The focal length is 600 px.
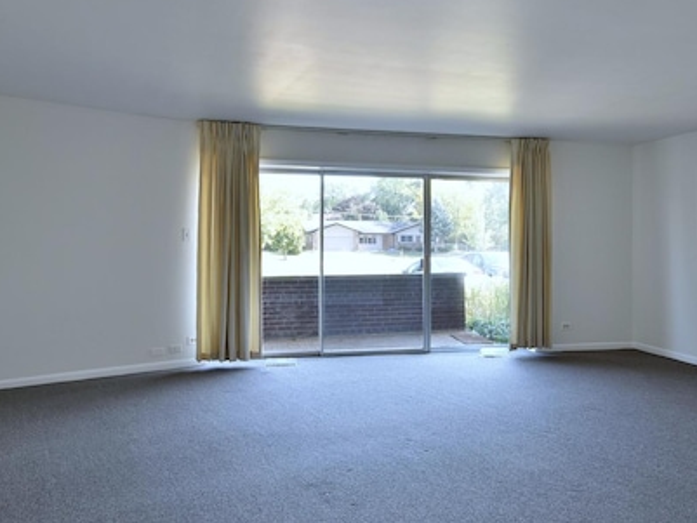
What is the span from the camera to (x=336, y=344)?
684 cm

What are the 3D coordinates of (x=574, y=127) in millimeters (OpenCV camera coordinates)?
(2434, -1444, 6352)

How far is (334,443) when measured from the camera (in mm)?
4058

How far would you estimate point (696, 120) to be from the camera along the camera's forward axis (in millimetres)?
5844

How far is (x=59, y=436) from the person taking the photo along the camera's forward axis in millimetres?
4130

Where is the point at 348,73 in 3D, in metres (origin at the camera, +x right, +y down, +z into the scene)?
(0.00, -1.38, 4.32)

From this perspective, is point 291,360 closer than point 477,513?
No

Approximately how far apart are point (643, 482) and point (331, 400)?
2.47 m

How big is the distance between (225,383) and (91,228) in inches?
76.2

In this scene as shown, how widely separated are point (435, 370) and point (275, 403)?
1907 mm

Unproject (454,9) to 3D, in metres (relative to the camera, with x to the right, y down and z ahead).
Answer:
(0.56, -1.33, 3.10)

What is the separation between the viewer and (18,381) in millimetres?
5392

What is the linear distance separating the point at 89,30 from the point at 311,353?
4152mm

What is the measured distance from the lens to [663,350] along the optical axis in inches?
276

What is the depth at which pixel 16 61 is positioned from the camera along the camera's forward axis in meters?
4.17

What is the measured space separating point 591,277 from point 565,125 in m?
2.03

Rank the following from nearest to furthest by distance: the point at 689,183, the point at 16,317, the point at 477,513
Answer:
the point at 477,513, the point at 16,317, the point at 689,183

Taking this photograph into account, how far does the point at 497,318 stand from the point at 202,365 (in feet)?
11.5

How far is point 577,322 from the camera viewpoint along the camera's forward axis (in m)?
7.29

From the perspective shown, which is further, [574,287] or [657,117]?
[574,287]

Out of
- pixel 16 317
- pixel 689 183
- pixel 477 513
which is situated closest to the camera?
pixel 477 513

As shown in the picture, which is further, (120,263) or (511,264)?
(511,264)

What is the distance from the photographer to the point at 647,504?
313cm
